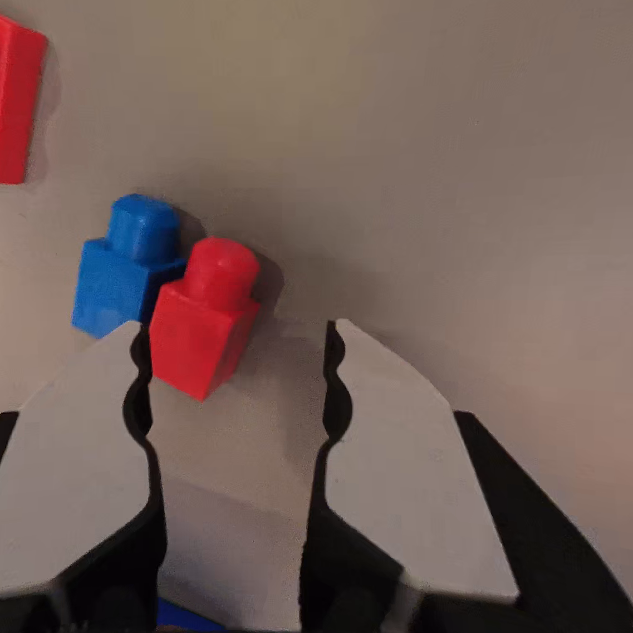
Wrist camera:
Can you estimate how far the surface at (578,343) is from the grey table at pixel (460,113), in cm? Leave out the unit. 8.6
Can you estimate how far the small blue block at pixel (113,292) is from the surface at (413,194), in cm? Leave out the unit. 11.6
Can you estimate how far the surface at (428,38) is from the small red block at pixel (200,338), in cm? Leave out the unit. 12.2
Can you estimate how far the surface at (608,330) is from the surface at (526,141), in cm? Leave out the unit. 6.7
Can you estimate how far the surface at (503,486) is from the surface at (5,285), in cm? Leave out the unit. 24.4
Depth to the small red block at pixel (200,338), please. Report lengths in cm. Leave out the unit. 16.3
